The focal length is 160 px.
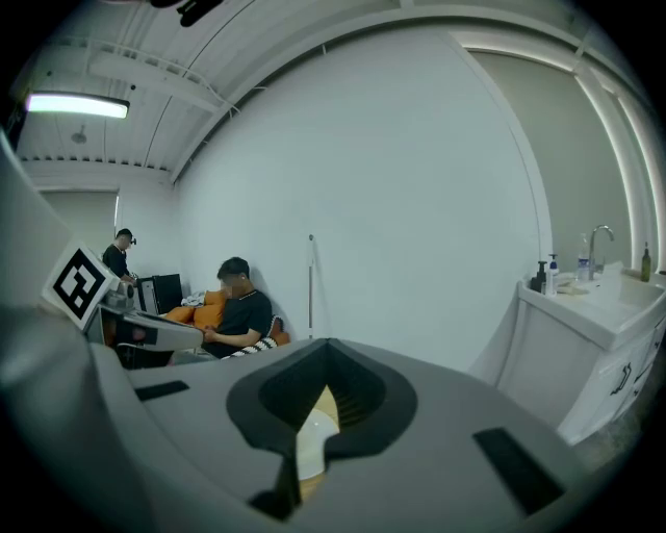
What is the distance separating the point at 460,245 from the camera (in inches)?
21.57

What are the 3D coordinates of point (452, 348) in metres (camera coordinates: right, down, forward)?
(0.559, 0.391, 0.590)

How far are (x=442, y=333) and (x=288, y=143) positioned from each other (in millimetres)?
1383

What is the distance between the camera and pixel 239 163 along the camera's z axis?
1.08 meters

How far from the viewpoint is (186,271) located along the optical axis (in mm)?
1883

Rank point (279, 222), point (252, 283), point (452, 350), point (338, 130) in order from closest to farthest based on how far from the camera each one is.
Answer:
point (452, 350), point (338, 130), point (279, 222), point (252, 283)

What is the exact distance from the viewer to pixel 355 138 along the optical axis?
0.68 metres

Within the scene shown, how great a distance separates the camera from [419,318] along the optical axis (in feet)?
2.13

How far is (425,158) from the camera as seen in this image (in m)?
0.56

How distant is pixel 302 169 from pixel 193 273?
2.08 meters

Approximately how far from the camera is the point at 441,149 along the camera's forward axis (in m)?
0.52

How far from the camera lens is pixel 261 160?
0.97 meters

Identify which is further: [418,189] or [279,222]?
[279,222]

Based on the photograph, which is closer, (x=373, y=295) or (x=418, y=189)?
(x=418, y=189)

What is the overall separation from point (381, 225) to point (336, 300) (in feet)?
1.45

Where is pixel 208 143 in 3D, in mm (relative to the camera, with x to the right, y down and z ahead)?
(-1572, -1540, 1365)

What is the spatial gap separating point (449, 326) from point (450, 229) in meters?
0.43
